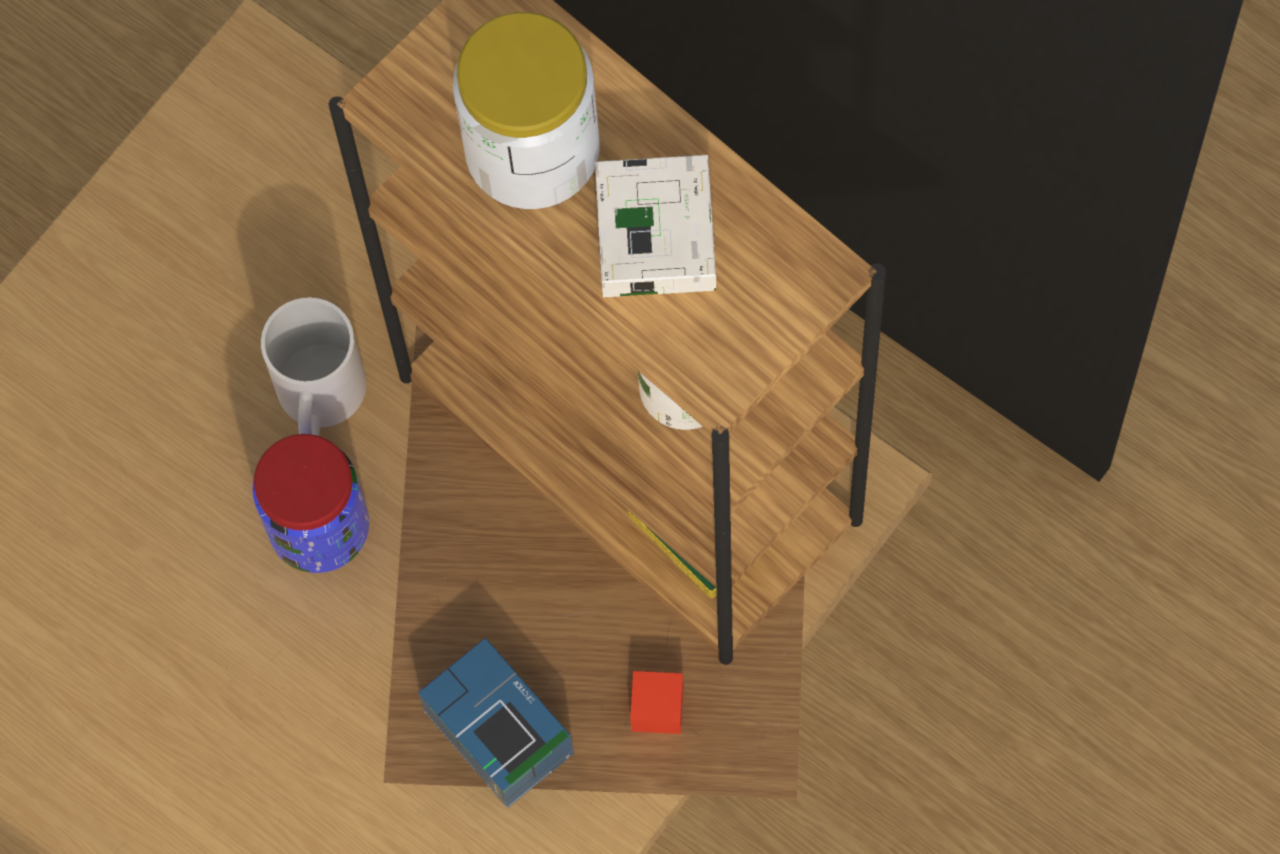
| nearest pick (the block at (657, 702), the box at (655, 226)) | the box |
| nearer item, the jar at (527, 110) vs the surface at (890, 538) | the jar at (527, 110) |
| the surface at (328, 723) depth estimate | 2.94 meters |
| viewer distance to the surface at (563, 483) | 2.98 meters |
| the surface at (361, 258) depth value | 3.06 meters |
